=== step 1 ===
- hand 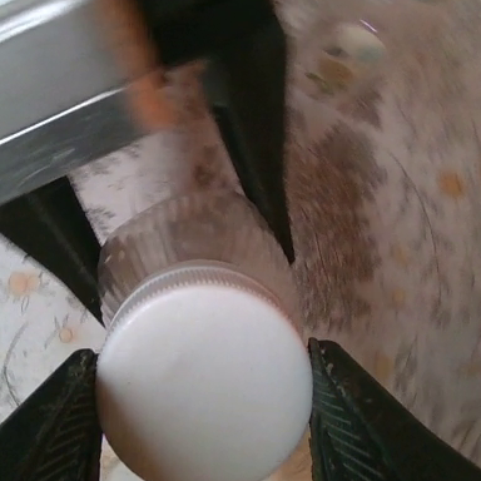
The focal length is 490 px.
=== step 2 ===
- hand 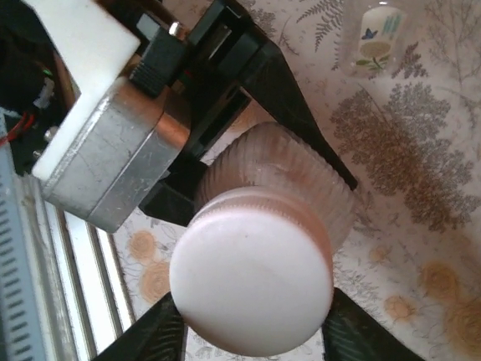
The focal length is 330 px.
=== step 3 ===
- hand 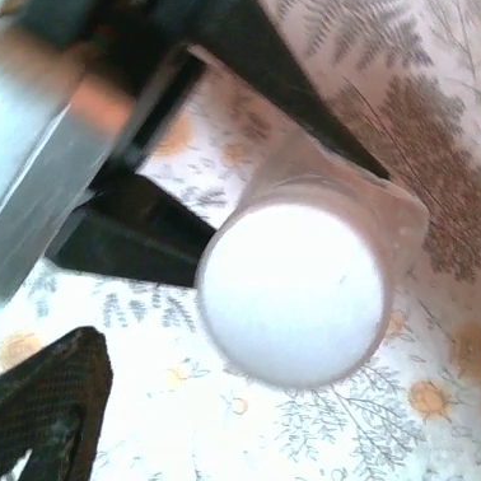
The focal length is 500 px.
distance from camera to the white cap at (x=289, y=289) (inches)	3.7
